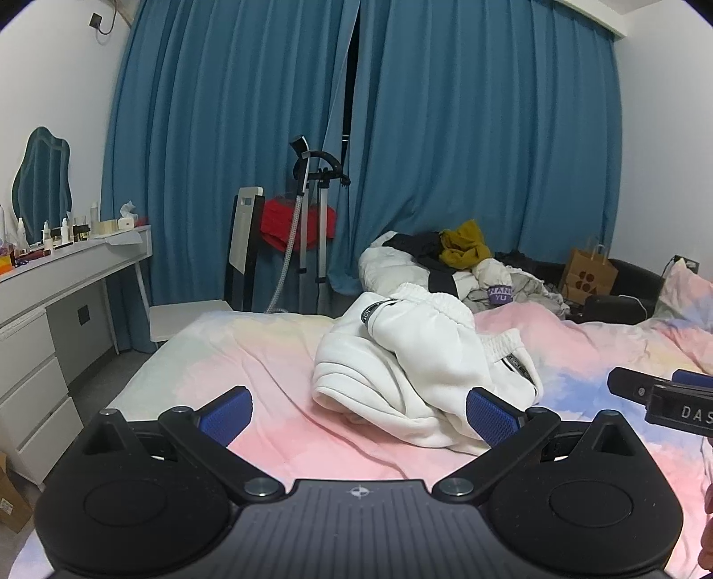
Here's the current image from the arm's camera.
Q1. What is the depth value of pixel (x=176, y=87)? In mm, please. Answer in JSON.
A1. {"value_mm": 1378}

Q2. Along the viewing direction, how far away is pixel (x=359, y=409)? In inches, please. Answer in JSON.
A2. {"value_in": 16.1}

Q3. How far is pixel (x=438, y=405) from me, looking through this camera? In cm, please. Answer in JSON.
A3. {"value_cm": 41.2}

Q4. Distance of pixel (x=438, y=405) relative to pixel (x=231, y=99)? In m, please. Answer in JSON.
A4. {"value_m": 1.837}

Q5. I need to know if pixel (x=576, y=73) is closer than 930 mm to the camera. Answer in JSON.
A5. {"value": false}

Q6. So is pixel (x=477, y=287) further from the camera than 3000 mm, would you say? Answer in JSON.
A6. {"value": false}

